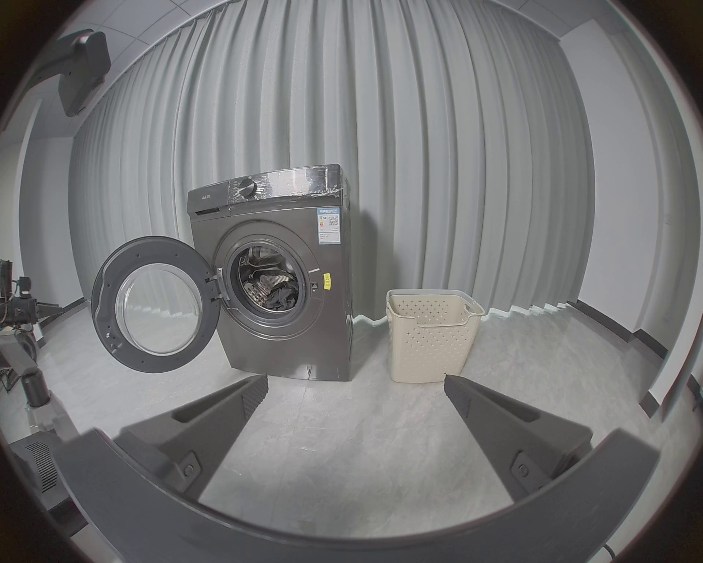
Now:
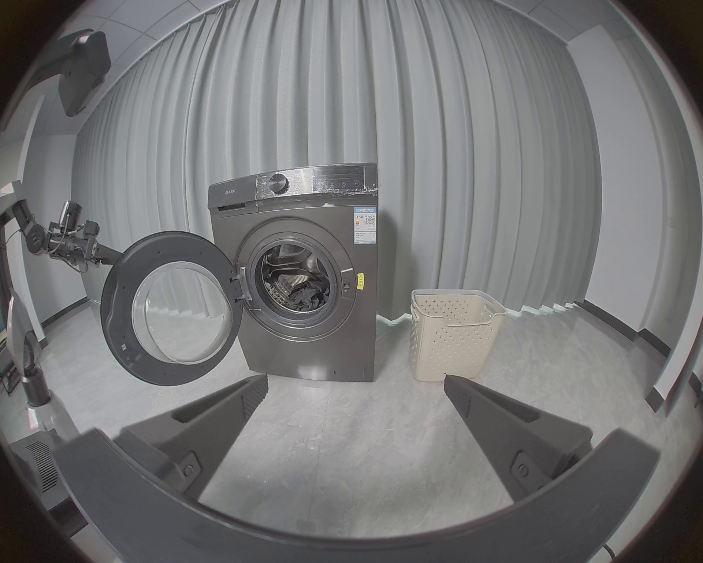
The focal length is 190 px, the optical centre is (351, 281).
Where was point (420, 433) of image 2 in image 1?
[390, 434]
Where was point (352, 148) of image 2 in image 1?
[332, 150]
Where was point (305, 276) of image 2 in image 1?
[286, 277]
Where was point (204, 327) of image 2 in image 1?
[191, 326]
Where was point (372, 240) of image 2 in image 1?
[336, 240]
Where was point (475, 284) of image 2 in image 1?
[460, 284]
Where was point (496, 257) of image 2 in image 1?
[482, 256]
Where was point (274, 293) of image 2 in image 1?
[255, 293]
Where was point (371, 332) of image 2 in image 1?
[343, 333]
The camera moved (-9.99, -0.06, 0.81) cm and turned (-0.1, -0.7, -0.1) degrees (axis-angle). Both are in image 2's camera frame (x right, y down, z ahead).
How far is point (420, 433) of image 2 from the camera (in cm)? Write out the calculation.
Match in image 1: (390, 434)
Lens distortion: too large to triangulate
Estimated depth: about 53.5 cm
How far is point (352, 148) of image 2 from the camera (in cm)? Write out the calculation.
Match in image 1: (332, 150)
Lens distortion: too large to triangulate
Estimated depth: about 92.7 cm
